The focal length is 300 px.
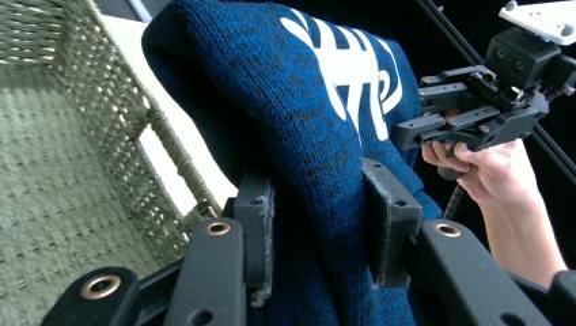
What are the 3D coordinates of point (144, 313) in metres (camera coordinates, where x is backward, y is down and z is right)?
(-0.059, 0.030, -0.029)

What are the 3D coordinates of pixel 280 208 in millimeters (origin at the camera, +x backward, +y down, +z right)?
(-95, 15, -2)

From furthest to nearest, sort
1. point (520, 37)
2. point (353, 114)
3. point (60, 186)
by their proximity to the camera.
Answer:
1. point (60, 186)
2. point (520, 37)
3. point (353, 114)

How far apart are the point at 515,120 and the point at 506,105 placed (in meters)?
0.014

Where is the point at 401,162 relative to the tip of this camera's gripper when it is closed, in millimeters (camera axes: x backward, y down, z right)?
(-96, -8, 71)

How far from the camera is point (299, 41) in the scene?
3.77 inches

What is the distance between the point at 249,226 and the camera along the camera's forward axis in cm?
7.7

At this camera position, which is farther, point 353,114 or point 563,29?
point 563,29

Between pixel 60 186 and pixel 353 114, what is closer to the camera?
pixel 353 114

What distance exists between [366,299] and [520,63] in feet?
0.794

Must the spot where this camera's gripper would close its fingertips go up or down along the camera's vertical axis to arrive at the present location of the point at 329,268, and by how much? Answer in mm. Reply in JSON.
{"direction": "down", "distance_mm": 24}

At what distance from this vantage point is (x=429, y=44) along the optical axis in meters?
1.188

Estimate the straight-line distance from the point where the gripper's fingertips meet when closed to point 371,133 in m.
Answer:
0.084

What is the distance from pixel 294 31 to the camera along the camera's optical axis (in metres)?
0.097

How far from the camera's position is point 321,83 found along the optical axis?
0.093 m

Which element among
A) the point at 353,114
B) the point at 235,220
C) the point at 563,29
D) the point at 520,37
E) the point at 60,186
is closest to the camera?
the point at 235,220

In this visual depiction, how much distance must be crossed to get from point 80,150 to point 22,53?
110 mm

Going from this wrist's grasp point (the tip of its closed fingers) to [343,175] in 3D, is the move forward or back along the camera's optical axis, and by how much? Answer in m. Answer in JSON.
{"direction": "back", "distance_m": 0.028}

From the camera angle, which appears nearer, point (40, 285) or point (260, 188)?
point (260, 188)

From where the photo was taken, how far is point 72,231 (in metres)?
0.249

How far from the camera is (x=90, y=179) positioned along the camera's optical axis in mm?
282

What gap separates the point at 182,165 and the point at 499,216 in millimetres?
342

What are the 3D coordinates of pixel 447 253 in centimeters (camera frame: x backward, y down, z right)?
(-6.2, 1.9, 3.4)

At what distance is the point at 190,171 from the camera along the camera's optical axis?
0.220 m

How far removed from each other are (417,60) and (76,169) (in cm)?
128.1

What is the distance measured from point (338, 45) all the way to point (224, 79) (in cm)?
9.6

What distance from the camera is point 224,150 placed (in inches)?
4.37
